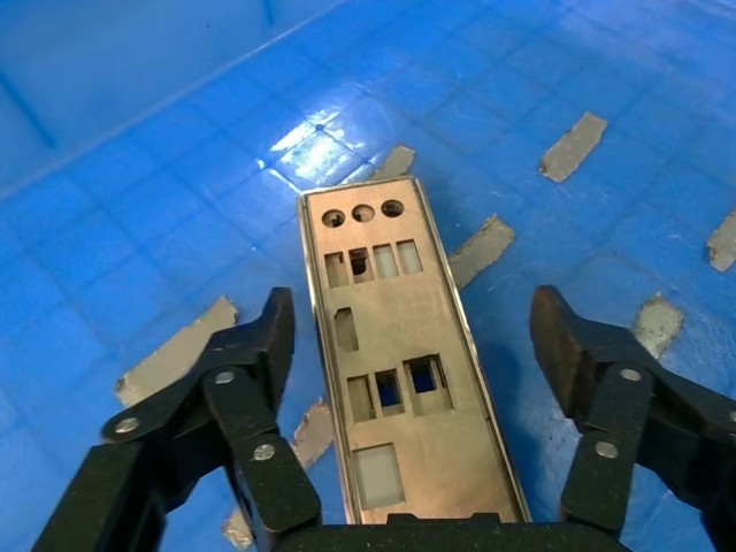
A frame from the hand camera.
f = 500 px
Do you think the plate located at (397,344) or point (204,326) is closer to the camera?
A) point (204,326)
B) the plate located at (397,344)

B)

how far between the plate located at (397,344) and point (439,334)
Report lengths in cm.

1.6 centimeters.

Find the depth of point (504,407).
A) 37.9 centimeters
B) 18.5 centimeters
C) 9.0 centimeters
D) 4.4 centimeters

B)

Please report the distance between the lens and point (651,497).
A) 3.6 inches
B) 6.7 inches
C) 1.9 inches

B)

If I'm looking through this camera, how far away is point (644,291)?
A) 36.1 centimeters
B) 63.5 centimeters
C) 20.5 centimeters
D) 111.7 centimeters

C)

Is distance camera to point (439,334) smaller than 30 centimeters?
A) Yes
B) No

A)

